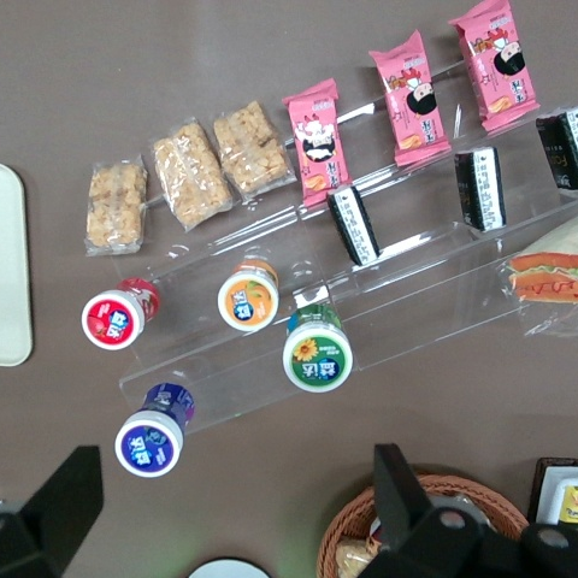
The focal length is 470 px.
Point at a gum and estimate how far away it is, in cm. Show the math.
Location: (317, 354)
Edges: (283, 348), (349, 348)
Size in the image = 349 − 283 = 66 px
Real size ≈ 5.2 cm
Depth = focal length × real size ÷ size in the image = 470 × 5.2 ÷ 66 = 37.0 cm
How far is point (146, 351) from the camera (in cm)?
60.7
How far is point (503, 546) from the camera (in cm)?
9.5
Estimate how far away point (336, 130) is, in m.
0.49
